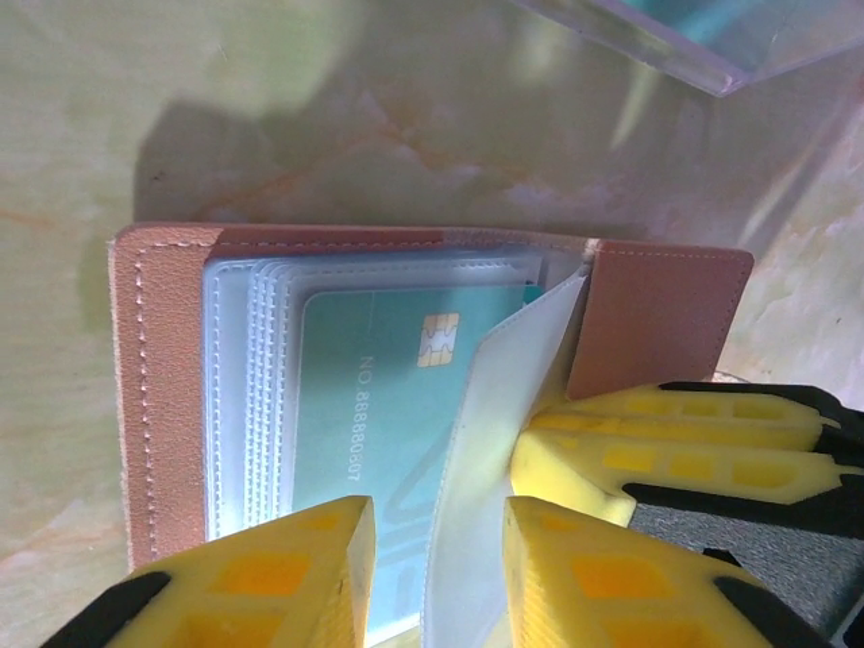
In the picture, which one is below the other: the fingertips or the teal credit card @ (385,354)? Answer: the fingertips
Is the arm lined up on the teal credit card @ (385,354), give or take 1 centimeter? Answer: no
